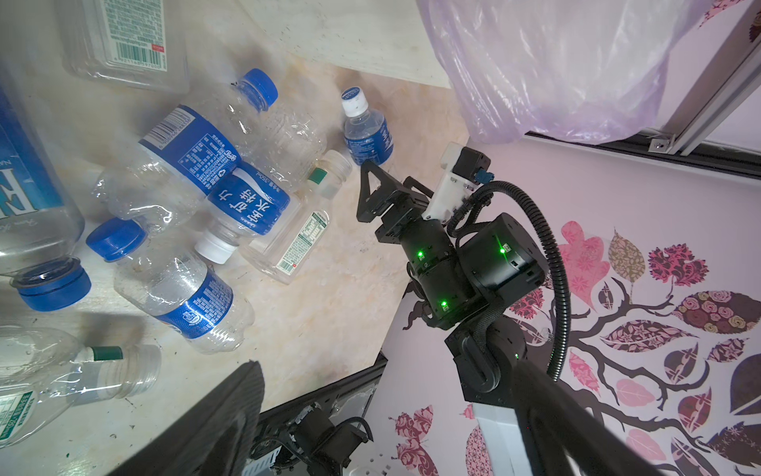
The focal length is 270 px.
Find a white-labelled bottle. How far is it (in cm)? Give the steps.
Position in the image: (276, 252)
Endpoints: (260, 270), (352, 168)
Apparent size = √((352 − 260)² + (270 − 168)²) = 137 px
Physical size ≈ 16.1 cm
Distance = focal length × physical size / apparent size = 270 × 16.1 / 137 = 31.7 cm
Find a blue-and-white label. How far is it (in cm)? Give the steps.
Position in the image: (183, 139)
Endpoints: (176, 169), (211, 124)
Apparent size = √((211 − 176)² + (169 − 124)²) = 57 px
Physical size ≈ 4.1 cm
Distance = focal length × physical size / apparent size = 270 × 4.1 / 57 = 19.4 cm
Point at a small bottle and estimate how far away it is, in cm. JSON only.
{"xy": [165, 280], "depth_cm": 22.1}
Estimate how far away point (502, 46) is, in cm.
11.6
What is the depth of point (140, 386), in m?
0.239
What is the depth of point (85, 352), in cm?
21.1
